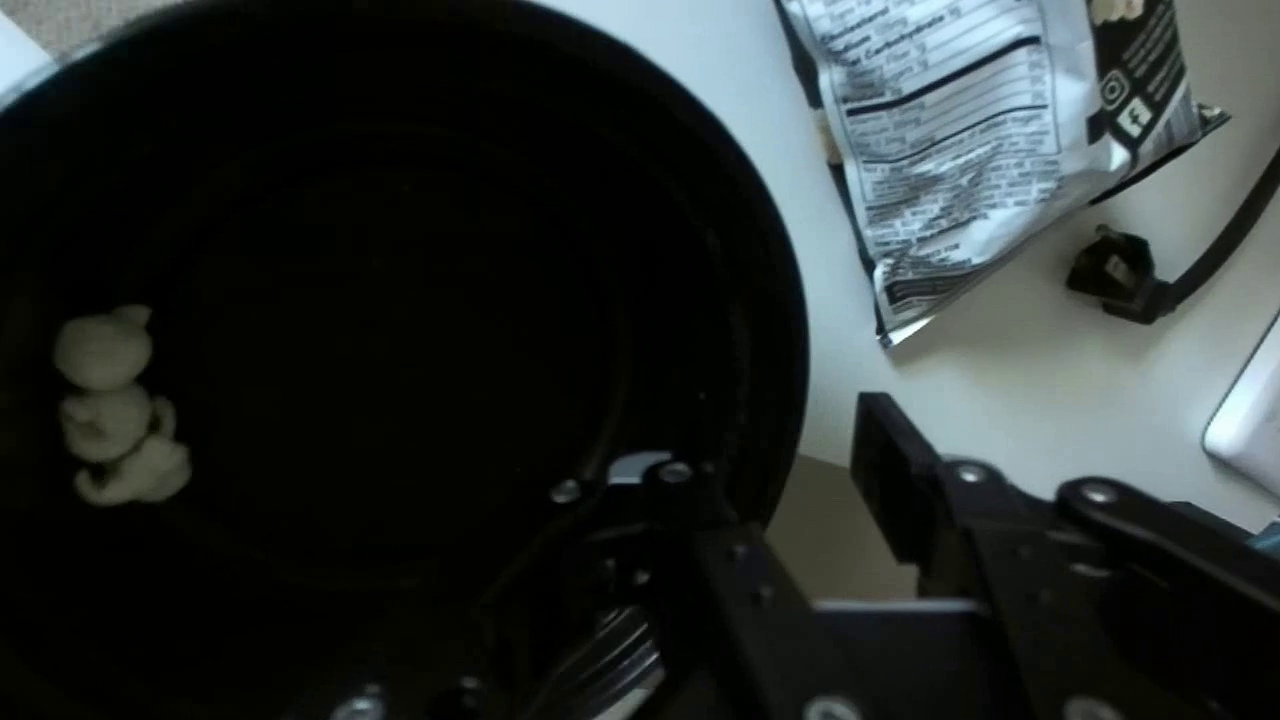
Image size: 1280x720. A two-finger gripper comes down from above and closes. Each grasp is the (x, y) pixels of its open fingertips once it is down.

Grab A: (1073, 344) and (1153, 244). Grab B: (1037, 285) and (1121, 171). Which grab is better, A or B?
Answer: A

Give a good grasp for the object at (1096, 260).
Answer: [[1066, 331], [1138, 231]]

